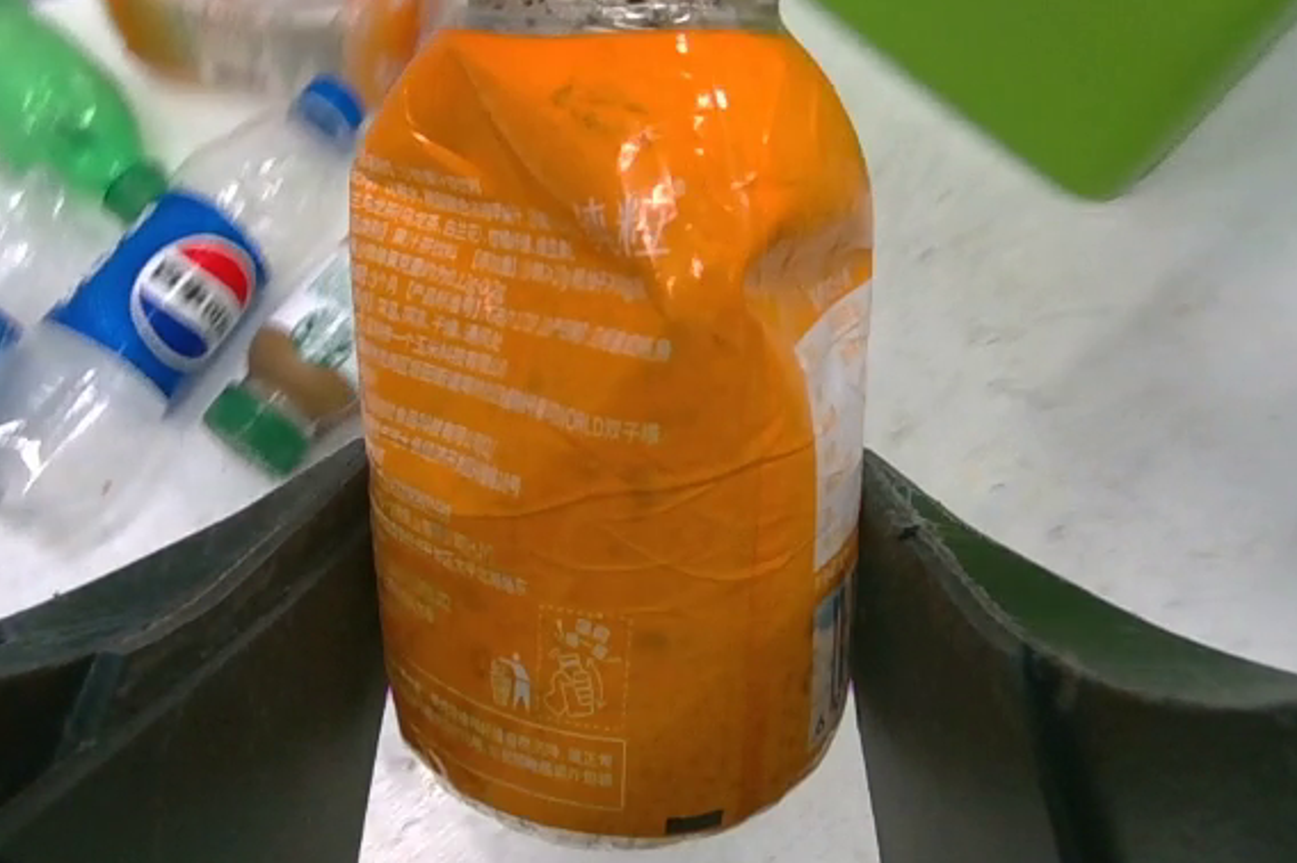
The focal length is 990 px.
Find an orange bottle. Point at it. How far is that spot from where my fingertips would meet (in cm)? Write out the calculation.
Where the fingertips would meet: at (618, 464), depth ≈ 14.9 cm
Orange bottle: at (613, 204), depth ≈ 9.0 cm
Forward = object depth − fingertip depth = 9.0 − 14.9 = -5.9 cm
Right of the fingertips ≈ 0.2 cm
Down from the fingertips ≈ -3.0 cm
Total distance = √(forward² + right² + down²) = √((-5.9)² + 0.2² + (-3.0)²) = 6.6 cm
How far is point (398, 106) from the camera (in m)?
0.102
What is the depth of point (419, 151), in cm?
9.8
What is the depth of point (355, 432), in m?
0.421
